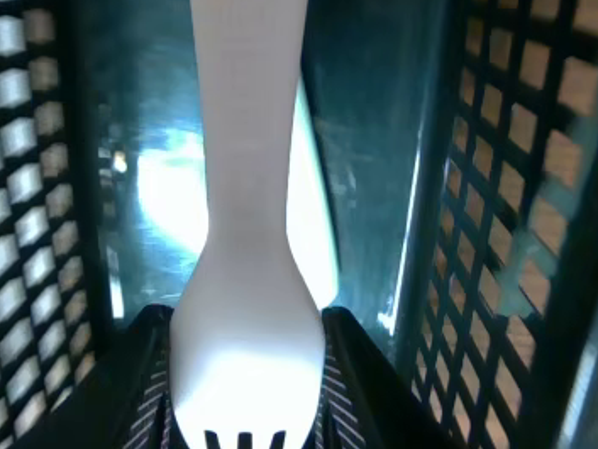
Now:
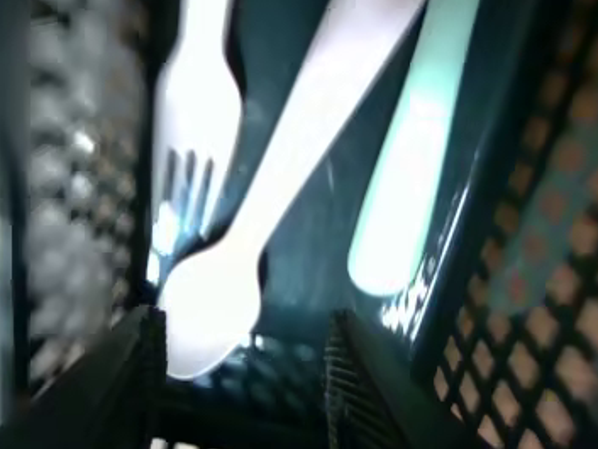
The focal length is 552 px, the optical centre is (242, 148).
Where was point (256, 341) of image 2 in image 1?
hidden
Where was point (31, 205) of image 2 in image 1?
out of view
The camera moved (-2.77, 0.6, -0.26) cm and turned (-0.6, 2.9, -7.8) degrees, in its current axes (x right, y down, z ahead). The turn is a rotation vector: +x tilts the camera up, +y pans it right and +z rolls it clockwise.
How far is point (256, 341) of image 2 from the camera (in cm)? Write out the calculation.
Match in image 1: hidden, so can't triangulate
Estimated depth ≈ 18.7 cm
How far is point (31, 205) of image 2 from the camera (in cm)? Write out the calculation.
Match in image 1: out of view, so can't triangulate
Estimated depth ≈ 10.2 cm
